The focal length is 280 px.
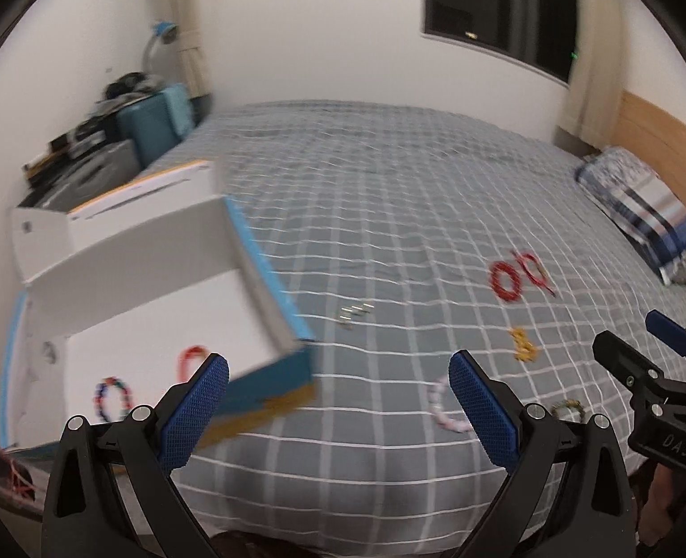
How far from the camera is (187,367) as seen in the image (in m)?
0.262

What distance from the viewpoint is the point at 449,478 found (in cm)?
19.1

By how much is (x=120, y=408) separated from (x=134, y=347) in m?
0.085

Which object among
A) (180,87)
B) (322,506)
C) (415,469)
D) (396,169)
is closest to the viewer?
(322,506)

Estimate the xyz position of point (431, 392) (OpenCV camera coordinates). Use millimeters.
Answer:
(93, 119, 262)

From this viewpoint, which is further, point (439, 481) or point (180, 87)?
point (180, 87)

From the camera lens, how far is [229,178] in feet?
2.024

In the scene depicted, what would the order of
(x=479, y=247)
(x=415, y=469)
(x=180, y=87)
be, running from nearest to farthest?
1. (x=415, y=469)
2. (x=479, y=247)
3. (x=180, y=87)

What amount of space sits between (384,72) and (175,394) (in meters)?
1.264

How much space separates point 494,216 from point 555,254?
16.2 cm

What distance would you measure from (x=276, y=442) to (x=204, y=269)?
248mm

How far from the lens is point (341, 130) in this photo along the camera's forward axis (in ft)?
2.832

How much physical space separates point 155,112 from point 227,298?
0.929 m

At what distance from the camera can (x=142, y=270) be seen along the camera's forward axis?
0.951 feet

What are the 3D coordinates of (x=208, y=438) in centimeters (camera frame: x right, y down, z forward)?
(-12.0, 14.2, 19.4)

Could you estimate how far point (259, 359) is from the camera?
0.923 feet

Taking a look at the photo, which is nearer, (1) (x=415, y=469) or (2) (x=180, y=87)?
(1) (x=415, y=469)

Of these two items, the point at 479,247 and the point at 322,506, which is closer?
the point at 322,506

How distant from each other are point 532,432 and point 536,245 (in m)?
0.541

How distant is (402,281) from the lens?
0.372m

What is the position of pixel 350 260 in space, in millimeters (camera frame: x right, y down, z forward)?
(11, -27, 395)

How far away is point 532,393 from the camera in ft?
0.814

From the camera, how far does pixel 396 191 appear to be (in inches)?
23.01
